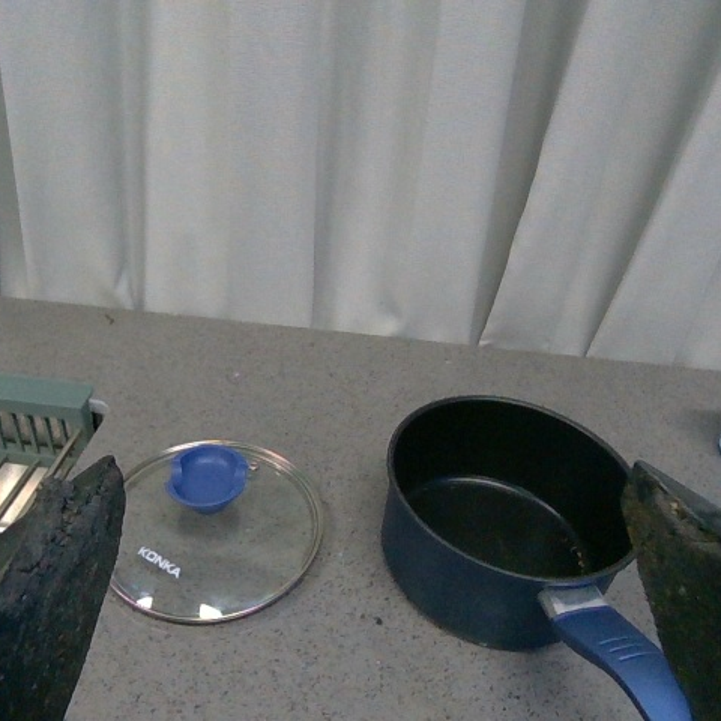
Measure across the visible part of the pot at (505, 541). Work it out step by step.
Actual size ≈ 15.7 cm
Edge pixels: (509, 650), (601, 441)
Apparent size = sqrt((601 - 509)^2 + (650 - 441)^2) = 228 px
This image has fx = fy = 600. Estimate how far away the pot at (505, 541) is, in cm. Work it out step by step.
Distance = focal length * actual size / apparent size = 600 * 15.7 / 228 = 41.3 cm
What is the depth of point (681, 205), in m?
0.58
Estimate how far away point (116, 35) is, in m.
0.58
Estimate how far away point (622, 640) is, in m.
0.30
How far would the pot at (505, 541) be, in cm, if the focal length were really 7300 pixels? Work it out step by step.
Distance = focal length * actual size / apparent size = 7300 * 15.7 / 228 = 502.7 cm
